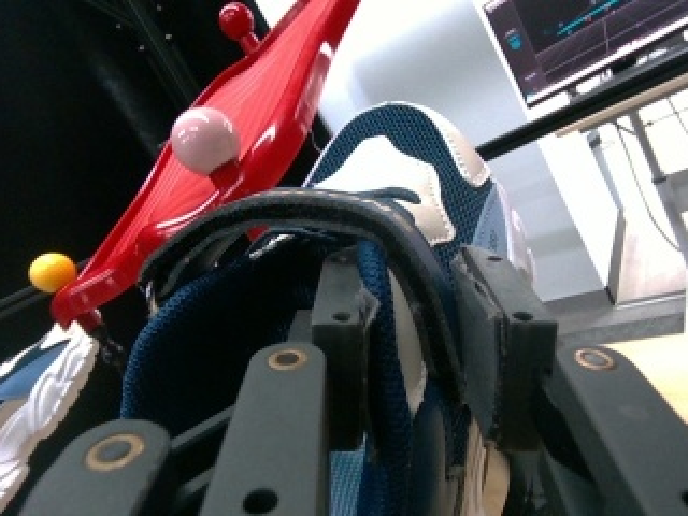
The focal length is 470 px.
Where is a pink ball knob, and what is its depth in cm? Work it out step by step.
Pixel: (205, 134)
Edges: (187, 110), (218, 167)
Size in pixels = sqrt((218 - 187)^2 + (167 - 110)^2) = 65 px
True size ≈ 2.9 cm
Depth = focal length * true size / size in pixels = 470 * 2.9 / 65 = 21.0 cm
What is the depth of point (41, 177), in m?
1.198
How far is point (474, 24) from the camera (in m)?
1.516
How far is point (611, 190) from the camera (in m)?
2.180
